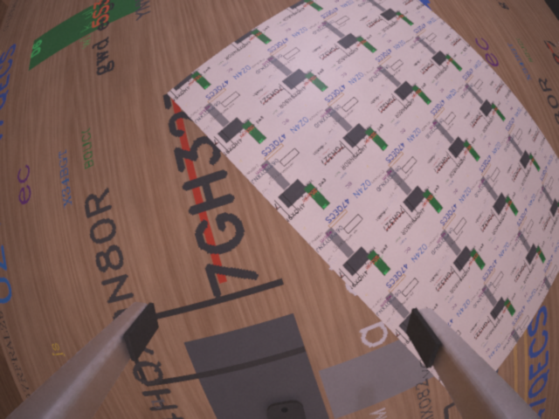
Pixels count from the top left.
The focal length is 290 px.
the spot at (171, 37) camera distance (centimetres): 16.9
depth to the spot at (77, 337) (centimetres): 14.3
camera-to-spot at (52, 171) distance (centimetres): 15.6
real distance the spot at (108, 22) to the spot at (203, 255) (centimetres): 20.6
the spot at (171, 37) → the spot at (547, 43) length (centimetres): 38.5
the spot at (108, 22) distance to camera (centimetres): 17.2
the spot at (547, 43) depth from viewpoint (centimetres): 18.2
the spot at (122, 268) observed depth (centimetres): 15.0
